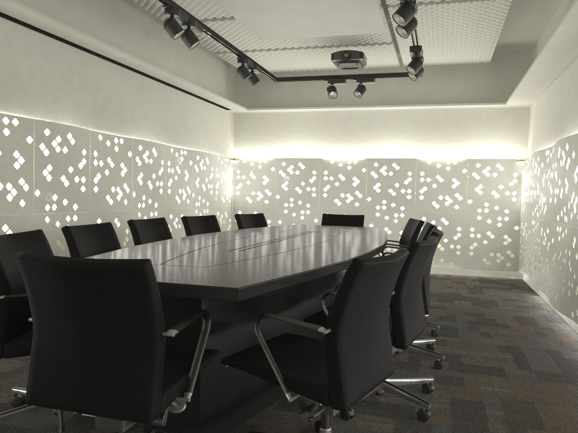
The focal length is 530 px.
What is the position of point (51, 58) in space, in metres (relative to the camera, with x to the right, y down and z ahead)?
(-1.72, -1.14, 3.81)

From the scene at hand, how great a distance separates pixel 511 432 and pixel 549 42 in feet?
8.87

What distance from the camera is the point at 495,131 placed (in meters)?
6.23

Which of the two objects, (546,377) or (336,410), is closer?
(336,410)

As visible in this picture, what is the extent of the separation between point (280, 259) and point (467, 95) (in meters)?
4.90

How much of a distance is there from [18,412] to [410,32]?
2.74 metres

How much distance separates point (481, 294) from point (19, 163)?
4.19m

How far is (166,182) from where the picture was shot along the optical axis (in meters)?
5.33

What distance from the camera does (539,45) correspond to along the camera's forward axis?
5.62 m

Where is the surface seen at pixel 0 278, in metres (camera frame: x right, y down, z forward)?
(-1.04, 0.23, 1.90)

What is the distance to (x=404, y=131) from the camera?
6523 mm

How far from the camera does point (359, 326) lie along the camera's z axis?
1595 millimetres

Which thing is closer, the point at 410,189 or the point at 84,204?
the point at 84,204

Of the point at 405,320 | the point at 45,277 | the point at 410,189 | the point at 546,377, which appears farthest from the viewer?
the point at 410,189

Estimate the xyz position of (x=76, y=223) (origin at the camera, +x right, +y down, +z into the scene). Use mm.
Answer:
(-1640, 57, 4051)

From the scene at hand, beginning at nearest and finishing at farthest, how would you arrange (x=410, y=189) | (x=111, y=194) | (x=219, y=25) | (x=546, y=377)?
(x=546, y=377) < (x=111, y=194) < (x=219, y=25) < (x=410, y=189)

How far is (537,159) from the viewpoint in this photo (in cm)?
503

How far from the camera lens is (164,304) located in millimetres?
1933

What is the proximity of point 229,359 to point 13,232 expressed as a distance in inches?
93.2

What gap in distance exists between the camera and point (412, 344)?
2.99 metres

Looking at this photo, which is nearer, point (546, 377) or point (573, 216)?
point (546, 377)

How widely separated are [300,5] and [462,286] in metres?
3.56

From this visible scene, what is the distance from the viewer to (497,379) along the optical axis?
2.73 m
